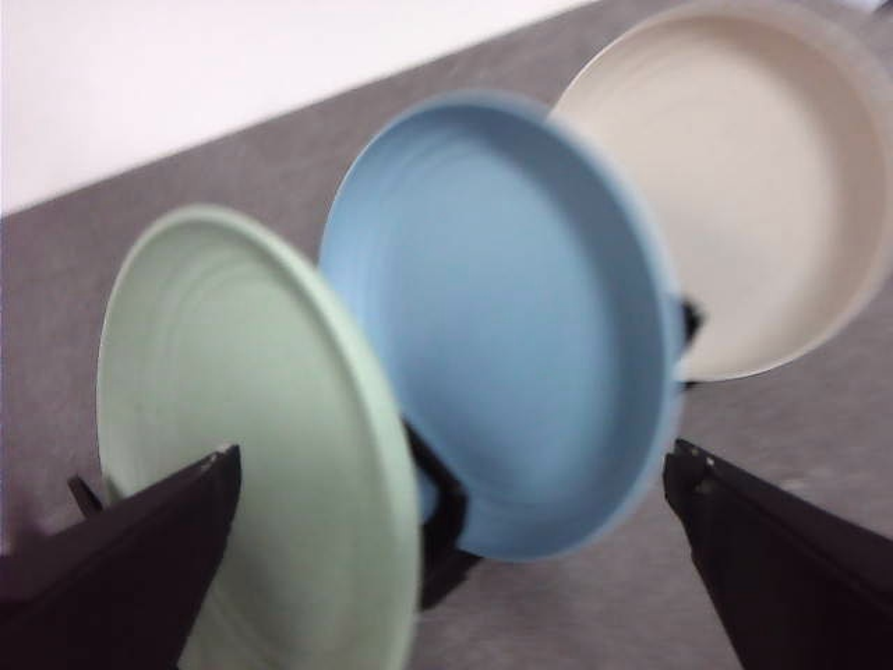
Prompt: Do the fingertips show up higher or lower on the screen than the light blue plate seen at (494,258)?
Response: lower

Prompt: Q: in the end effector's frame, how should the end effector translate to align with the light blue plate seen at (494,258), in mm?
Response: 17 to the right and 4 up

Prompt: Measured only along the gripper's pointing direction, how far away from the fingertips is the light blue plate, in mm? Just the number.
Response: 166

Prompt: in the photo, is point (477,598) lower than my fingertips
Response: yes

